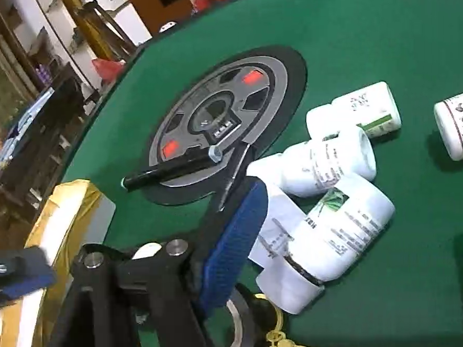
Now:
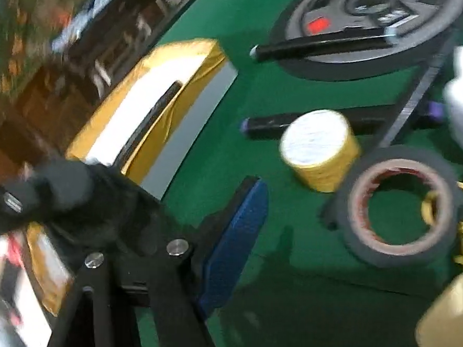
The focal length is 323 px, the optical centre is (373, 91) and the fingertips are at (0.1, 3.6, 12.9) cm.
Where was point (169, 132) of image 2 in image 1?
[69, 267]
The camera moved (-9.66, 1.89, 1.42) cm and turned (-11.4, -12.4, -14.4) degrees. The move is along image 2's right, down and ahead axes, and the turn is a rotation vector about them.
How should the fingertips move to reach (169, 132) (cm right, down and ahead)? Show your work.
Same point in image 1: (69, 267)
Lens distortion: too large to triangulate
Estimated depth ≈ 22.8 cm
Right of the camera ≈ -17.0 cm
Down from the camera ≈ 3.4 cm
Offset = (right, down, depth) - fingertips = (-17.0, 3.4, 22.8) - (0.1, 3.6, 12.9) = (-17.1, -0.2, 9.9) cm
Between the fingers? no
